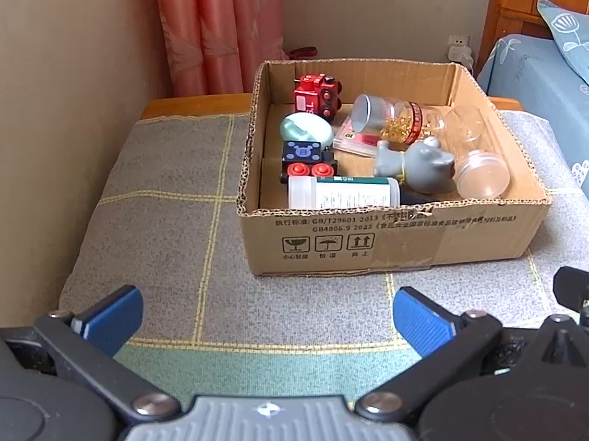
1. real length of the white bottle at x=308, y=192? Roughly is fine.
Roughly 8 centimetres
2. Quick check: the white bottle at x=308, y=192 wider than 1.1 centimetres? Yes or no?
Yes
